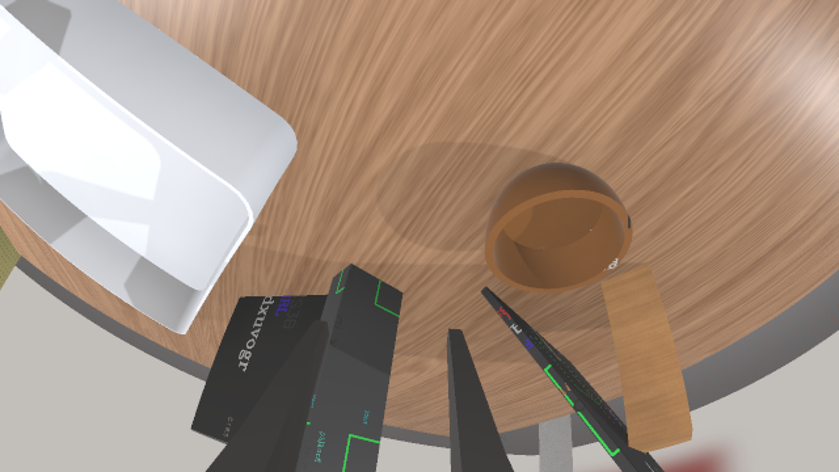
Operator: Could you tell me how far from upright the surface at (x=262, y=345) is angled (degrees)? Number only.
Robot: 0
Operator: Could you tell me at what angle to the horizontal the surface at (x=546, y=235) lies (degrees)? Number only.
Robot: 0
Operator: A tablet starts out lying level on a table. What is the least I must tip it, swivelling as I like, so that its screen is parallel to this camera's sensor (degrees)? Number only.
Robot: 48
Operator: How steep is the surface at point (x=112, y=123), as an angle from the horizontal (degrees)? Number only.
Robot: 0
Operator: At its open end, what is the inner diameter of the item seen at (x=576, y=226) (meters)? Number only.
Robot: 0.05
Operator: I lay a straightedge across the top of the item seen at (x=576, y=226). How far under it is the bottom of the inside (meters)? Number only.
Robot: 0.02
